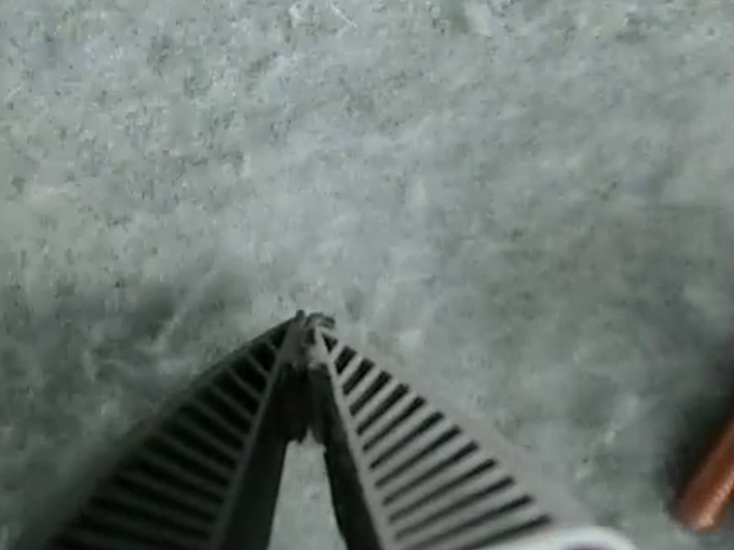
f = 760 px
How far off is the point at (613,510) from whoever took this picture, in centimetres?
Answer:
Roughly 14.6 cm from the viewpoint.
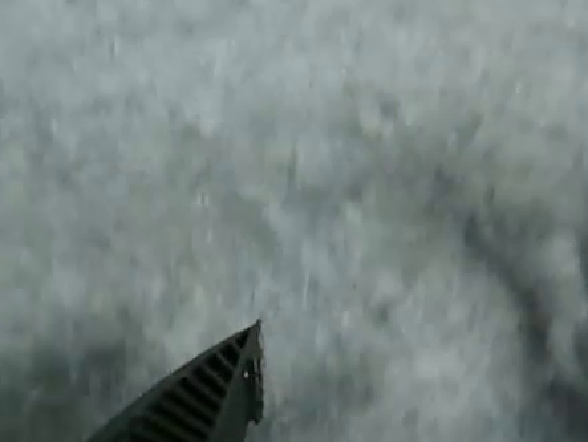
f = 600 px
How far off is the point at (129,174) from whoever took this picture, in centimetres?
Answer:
Roughly 19.1 cm from the viewpoint.
